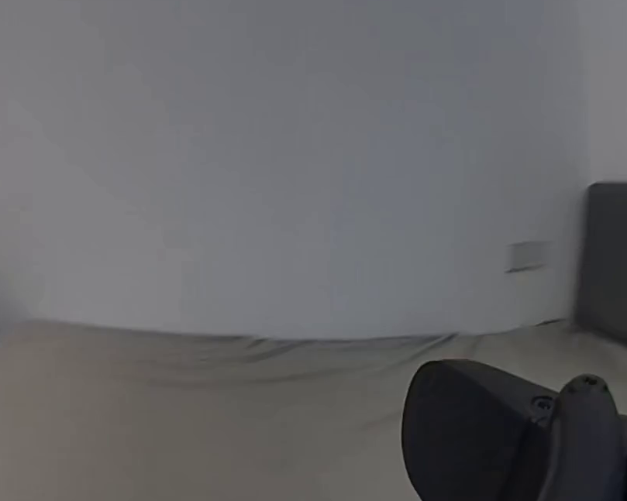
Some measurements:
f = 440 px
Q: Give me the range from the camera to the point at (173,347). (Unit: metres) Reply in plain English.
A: Along the camera's viewing axis, the point at (173,347) is 1.27 m out.
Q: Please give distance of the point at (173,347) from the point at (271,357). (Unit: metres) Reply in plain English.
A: As the crow flies, the point at (173,347) to the point at (271,357) is 0.29 m.
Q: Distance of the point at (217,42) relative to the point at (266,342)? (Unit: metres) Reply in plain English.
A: Straight-line distance, the point at (266,342) to the point at (217,42): 0.95 m.
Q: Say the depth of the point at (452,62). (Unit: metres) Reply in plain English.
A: The distance between the lens and the point at (452,62) is 1.38 m.
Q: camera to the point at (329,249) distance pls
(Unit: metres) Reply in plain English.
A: In this image, the depth of the point at (329,249) is roughly 1.41 m.
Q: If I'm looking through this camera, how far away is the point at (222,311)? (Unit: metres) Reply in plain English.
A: The distance between the camera and the point at (222,311) comes out to 1.38 m.
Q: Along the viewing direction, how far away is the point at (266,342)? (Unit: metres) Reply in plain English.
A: Measured from the camera, the point at (266,342) is 1.39 m away.
